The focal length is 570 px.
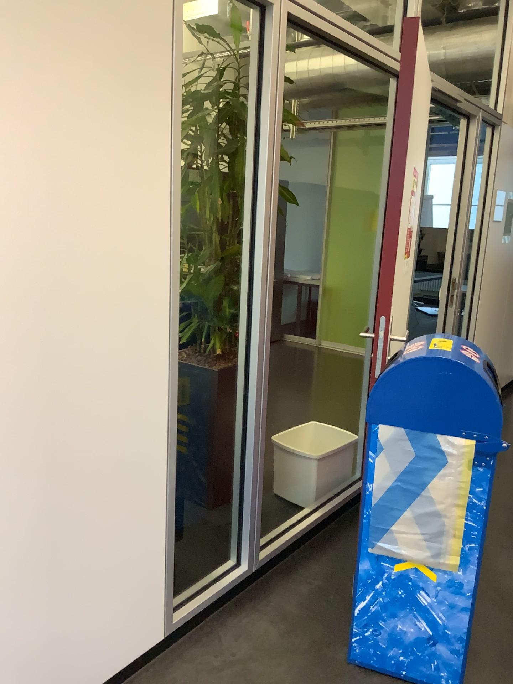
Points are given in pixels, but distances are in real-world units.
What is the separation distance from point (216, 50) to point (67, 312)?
1.63 m

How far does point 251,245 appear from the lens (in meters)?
1.98

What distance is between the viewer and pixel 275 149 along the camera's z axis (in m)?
1.92

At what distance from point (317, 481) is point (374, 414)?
4.25ft

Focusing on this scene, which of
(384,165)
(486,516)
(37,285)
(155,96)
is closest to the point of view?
(37,285)

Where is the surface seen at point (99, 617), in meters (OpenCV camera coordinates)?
(-0.45, 0.81, 1.64)

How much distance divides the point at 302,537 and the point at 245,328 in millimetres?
1054

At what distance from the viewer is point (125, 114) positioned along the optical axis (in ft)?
4.68

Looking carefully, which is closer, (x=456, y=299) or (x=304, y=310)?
(x=304, y=310)

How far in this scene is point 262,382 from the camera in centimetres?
210

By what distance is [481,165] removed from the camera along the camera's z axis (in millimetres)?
3885

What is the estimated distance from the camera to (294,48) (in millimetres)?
2410

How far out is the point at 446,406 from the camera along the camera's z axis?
1.63 metres

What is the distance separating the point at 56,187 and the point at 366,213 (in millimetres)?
1769

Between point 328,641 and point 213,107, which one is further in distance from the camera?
point 213,107

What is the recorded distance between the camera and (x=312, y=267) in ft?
9.27

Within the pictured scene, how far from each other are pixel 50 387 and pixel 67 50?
0.77 m

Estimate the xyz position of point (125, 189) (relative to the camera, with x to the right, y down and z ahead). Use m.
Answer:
(-0.33, -0.37, 1.47)

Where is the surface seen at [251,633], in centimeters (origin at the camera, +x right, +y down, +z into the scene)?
(-2, 105, 200)

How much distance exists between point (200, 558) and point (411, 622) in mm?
936

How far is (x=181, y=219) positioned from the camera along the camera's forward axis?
2.84 m

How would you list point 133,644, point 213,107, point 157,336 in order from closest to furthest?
point 157,336 → point 133,644 → point 213,107

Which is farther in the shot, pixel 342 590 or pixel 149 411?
pixel 342 590
